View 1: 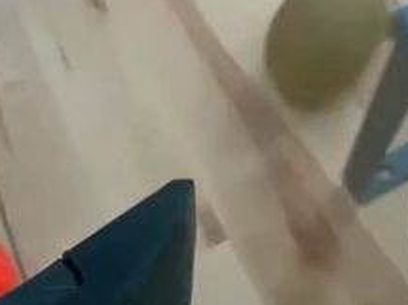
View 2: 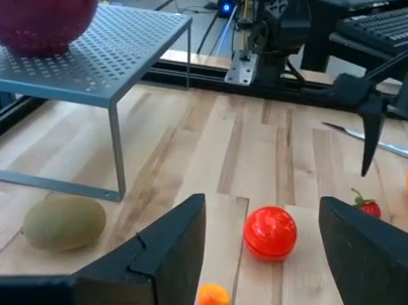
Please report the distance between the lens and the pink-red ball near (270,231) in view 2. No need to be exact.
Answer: 31 cm
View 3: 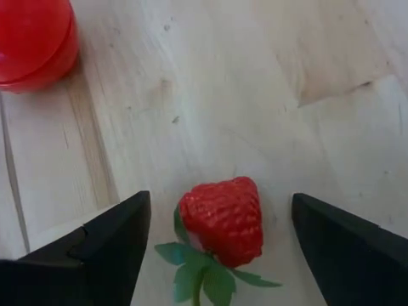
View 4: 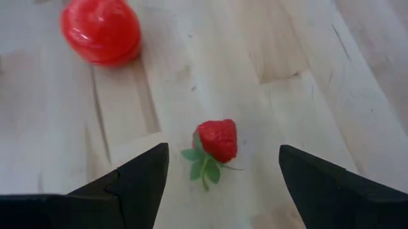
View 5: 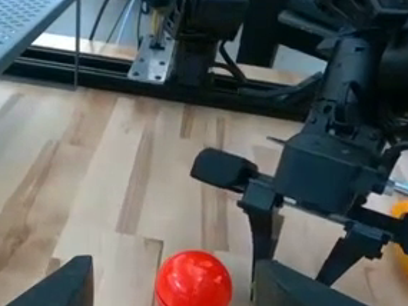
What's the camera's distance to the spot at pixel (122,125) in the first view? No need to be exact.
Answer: 31 cm
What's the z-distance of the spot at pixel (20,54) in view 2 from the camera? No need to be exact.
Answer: 37 cm
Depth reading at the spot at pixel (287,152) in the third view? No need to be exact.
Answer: 12 cm
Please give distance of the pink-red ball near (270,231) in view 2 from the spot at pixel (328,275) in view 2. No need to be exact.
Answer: 8 cm
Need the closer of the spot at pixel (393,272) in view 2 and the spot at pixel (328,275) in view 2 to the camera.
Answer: the spot at pixel (393,272) in view 2
